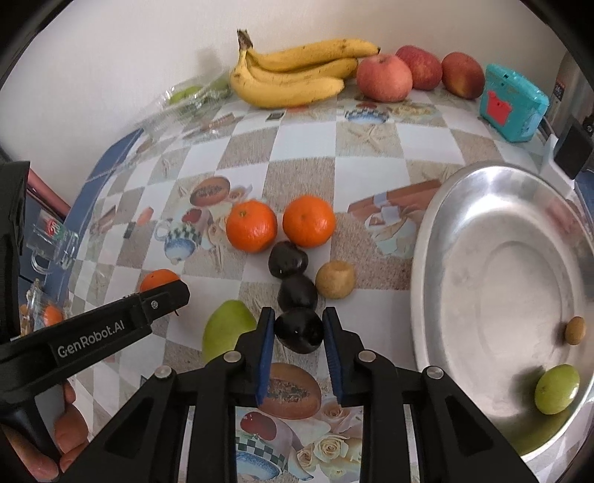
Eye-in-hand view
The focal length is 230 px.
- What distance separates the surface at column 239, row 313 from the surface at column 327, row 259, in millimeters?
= 72
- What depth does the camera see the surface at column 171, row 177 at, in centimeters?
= 25.7
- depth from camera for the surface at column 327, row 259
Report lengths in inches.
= 6.4
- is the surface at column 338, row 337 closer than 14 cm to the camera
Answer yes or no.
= yes
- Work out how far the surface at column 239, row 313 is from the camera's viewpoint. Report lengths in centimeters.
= 13.4
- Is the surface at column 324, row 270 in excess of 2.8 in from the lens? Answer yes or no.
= yes
